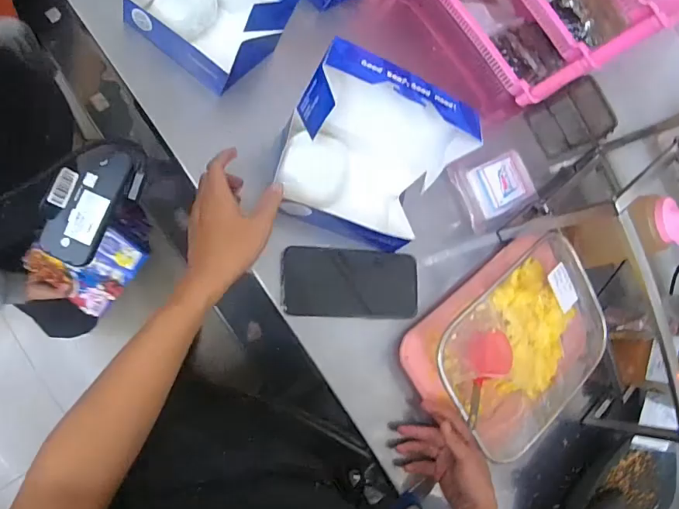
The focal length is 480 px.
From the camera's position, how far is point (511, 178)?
0.683 meters

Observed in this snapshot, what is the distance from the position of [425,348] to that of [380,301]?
94 millimetres

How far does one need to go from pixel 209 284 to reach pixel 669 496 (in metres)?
0.966

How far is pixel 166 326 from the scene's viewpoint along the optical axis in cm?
38.1

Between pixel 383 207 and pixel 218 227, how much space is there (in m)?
0.236

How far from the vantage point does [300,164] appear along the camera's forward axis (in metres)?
0.532

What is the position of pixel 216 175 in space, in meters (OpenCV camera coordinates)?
(-0.123, -0.083, 0.473)

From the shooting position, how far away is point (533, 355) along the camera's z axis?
24.28 inches

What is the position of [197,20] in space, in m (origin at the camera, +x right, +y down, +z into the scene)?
(-0.163, -0.297, 0.526)

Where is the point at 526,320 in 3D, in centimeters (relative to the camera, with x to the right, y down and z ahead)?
(26.5, 8.5, 63.0)

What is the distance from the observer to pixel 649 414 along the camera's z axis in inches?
25.22

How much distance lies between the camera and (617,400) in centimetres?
73.5

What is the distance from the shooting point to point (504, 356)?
1.910 ft

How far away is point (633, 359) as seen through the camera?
0.691m

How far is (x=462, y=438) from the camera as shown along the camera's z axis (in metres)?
0.543
